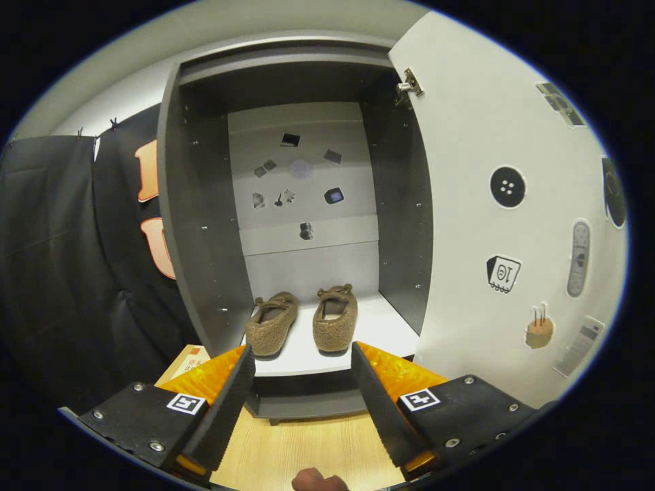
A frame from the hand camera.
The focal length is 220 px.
### Range to the shoe cabinet at (198, 225)? Answer in a sentence.
The picture puts the shoe cabinet at (198, 225) at a depth of 28.1 cm.

### When you look at this photo, can you tell me which of the two, the white shelf at (383, 324) or the surface at (345, 211), is positioned farther away from the camera that took it? Answer in a sentence.
In terms of distance to the camera, between the white shelf at (383, 324) and the surface at (345, 211) the larger belongs to the surface at (345, 211).

### Distance from camera to the surface at (374, 227) minus distance to the surface at (470, 249): what is it? Answer in a sentence.
The offset in depth of the surface at (374, 227) relative to the surface at (470, 249) is 33.7 cm.

